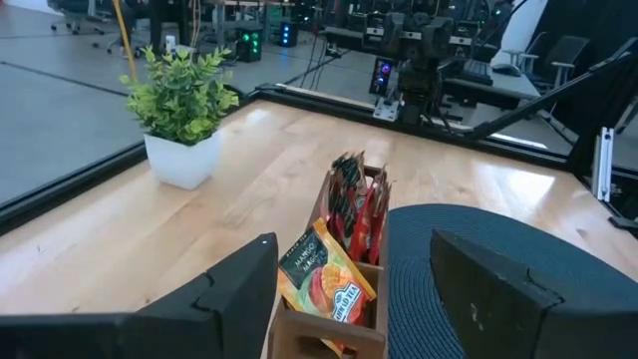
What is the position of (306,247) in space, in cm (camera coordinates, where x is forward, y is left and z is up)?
(22.8, 1.1, -4.6)

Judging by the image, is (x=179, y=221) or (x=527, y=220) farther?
(x=527, y=220)

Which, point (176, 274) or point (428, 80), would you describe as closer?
point (176, 274)

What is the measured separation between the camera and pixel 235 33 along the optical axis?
3.995 m

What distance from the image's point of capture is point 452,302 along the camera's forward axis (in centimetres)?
9.0

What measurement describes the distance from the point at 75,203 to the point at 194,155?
14.0cm

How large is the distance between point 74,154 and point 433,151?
2.257 m

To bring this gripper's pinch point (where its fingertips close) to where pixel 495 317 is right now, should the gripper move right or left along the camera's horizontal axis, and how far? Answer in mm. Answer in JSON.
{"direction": "right", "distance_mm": 29}

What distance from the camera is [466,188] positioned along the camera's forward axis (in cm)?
52.8

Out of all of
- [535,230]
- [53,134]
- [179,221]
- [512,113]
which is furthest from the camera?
[53,134]

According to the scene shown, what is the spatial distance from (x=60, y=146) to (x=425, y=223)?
2.488 m

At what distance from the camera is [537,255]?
0.399 metres

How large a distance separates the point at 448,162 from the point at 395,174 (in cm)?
14.1

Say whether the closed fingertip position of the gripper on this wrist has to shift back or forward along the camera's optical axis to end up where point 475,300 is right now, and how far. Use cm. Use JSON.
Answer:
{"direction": "back", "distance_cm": 3.1}

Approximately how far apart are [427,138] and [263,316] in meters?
0.685

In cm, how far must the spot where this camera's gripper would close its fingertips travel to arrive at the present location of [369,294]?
13.7

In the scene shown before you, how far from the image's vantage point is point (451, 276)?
89 millimetres

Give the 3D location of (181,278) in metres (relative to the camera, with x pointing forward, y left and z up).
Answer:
(0.293, 0.127, -0.088)

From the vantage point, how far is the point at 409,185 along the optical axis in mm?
507

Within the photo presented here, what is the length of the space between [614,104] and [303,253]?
70.3 centimetres

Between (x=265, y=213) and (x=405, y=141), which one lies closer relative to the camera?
(x=265, y=213)

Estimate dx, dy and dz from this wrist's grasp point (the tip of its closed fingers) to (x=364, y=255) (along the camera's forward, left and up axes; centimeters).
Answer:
(16.4, -2.6, -4.3)

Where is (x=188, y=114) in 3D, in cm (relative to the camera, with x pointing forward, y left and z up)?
(35.6, 14.7, 7.6)

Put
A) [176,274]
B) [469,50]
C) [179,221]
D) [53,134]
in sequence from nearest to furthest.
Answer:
[176,274]
[179,221]
[469,50]
[53,134]

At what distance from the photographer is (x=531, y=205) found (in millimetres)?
510

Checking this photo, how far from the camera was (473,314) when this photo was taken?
3.14 inches

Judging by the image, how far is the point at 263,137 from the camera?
59.0cm
